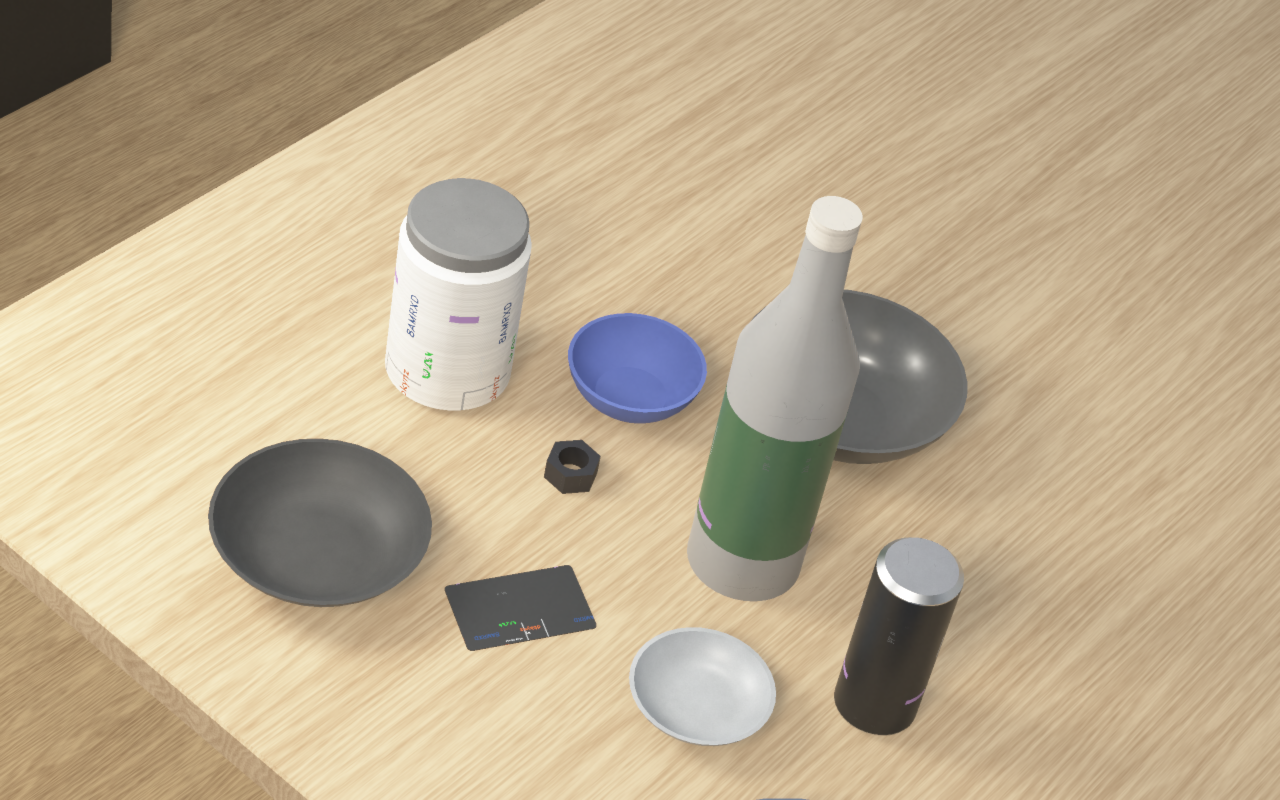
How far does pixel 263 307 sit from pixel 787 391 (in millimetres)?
435

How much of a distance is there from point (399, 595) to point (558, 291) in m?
0.312

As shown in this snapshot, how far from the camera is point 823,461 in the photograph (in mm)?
1622

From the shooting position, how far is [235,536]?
5.433 feet

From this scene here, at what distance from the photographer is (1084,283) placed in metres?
1.972

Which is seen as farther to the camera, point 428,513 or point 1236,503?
point 1236,503

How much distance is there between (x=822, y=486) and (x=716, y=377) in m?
0.214

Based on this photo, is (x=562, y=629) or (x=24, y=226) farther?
(x=24, y=226)

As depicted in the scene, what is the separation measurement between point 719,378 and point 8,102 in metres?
1.656

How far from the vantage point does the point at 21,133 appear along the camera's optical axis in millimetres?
3229

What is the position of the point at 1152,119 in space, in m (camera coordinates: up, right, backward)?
(0.226, 0.414, -2.128)

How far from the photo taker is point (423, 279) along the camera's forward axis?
169.7cm

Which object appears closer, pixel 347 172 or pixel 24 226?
pixel 347 172

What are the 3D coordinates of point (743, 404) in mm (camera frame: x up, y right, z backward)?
(-3, 63, -1593)

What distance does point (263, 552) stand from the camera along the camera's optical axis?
1.661 m

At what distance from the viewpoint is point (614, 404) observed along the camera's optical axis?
5.771ft

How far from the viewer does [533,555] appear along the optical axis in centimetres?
169.9
